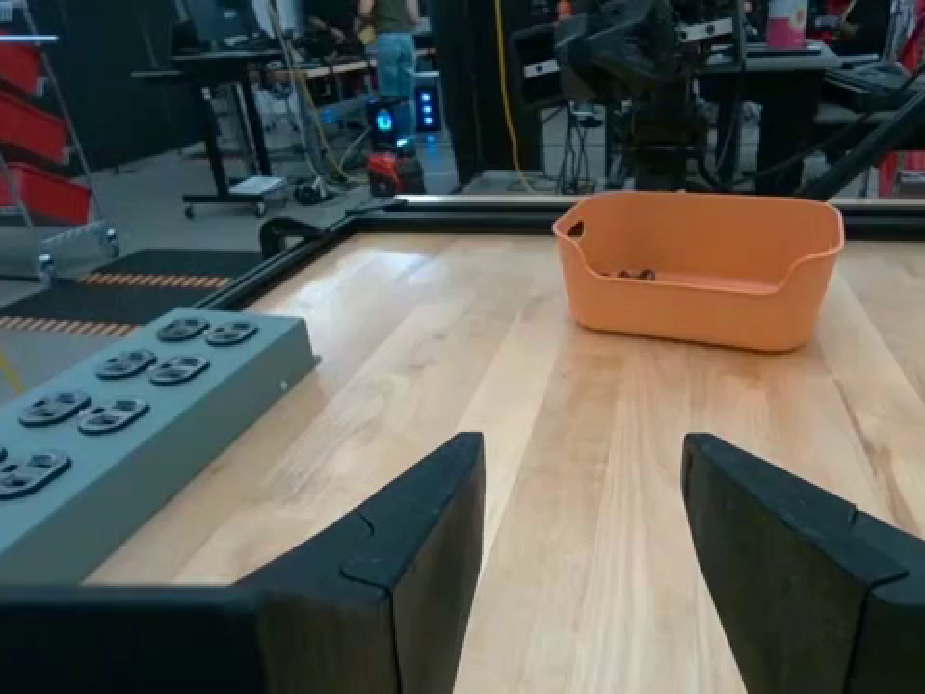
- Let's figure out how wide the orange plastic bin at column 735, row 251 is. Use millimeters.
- 183 mm
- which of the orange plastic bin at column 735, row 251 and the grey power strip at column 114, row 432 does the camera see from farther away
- the orange plastic bin
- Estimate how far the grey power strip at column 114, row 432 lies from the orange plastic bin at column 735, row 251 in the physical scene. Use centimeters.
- 44.9 cm
